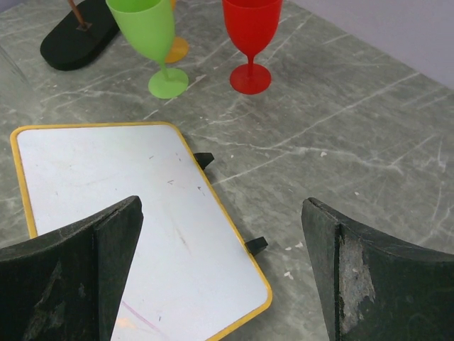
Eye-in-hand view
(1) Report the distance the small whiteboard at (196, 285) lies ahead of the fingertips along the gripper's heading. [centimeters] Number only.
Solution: 0.7
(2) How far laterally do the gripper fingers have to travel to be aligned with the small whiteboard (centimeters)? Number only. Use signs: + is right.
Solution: -3.4
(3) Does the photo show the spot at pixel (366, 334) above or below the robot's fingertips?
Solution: below
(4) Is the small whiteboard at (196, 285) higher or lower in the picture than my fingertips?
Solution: lower
